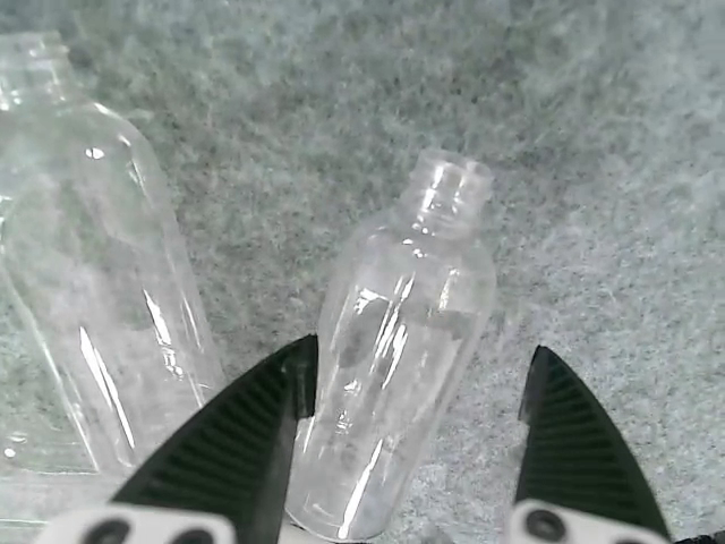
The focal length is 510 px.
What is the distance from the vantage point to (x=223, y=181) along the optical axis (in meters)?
0.144

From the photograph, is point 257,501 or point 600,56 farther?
point 600,56

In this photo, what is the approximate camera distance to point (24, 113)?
138mm

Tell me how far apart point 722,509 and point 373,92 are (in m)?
0.203

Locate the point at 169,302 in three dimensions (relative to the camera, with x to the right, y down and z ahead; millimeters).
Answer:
(-60, 10, 164)

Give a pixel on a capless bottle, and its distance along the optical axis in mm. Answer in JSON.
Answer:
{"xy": [397, 340], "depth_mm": 165}

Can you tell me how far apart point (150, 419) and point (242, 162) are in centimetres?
10.7

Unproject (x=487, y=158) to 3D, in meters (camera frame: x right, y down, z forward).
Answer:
(0.034, -0.029, 0.136)

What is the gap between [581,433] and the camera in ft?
0.317

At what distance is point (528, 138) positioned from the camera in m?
0.134

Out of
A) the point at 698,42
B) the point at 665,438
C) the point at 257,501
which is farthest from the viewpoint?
the point at 665,438

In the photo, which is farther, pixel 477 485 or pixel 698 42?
pixel 477 485

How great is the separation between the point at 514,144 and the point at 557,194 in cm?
1.9

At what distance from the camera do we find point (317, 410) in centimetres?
18.1

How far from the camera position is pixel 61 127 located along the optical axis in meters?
0.139

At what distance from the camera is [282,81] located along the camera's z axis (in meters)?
0.130

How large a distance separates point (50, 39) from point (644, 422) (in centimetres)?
21.2

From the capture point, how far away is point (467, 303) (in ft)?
0.518
